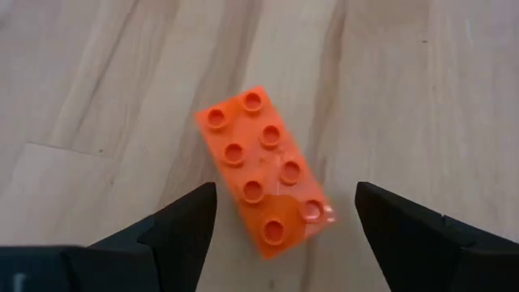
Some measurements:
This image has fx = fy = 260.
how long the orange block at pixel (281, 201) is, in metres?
0.060 m
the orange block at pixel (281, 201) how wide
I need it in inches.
1.2 in
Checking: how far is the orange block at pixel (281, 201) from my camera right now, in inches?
3.7 in
